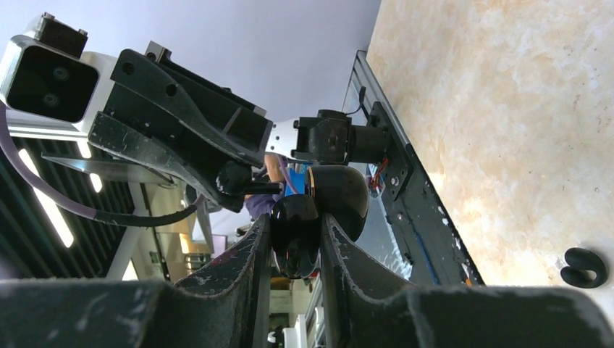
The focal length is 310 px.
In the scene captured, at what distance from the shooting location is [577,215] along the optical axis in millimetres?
215

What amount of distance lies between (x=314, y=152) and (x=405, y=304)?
1.443 feet

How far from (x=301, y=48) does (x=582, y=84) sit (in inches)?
23.03

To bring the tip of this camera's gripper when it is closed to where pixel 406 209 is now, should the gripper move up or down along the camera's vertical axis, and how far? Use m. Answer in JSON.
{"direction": "down", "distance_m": 0.027}

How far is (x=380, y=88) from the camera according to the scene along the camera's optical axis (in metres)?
0.59

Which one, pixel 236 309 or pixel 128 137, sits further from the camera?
pixel 128 137

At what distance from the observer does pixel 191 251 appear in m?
4.58

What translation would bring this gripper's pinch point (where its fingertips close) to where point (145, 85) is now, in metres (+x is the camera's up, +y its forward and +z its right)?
(0.075, 0.036, -0.092)

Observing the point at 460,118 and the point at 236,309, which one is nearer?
the point at 236,309

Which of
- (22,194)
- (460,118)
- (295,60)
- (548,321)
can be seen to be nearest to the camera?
(548,321)

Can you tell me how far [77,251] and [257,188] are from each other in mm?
4176

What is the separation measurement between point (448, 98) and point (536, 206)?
172 millimetres

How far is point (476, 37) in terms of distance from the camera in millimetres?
329

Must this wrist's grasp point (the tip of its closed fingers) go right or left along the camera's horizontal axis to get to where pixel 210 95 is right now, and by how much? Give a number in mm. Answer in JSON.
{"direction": "left", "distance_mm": 59}

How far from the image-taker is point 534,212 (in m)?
0.25

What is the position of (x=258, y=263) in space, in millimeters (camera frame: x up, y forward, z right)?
(-26, 92, -14)

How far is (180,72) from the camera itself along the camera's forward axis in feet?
0.68

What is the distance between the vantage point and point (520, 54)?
0.27 metres

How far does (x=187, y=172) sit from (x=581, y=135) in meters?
0.26

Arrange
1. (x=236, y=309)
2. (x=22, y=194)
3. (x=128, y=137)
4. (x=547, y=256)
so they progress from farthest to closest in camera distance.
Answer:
(x=22, y=194), (x=547, y=256), (x=128, y=137), (x=236, y=309)

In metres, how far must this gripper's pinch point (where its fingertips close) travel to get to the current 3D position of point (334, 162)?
0.33

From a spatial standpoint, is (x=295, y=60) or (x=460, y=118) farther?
(x=295, y=60)

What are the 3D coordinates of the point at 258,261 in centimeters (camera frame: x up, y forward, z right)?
(-2.5, 9.3, -1.5)

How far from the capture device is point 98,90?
0.21 meters

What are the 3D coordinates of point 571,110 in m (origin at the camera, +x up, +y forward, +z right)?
(0.047, 0.222, 0.190)

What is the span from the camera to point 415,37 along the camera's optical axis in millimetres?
462

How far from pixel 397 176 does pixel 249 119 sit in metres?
0.32
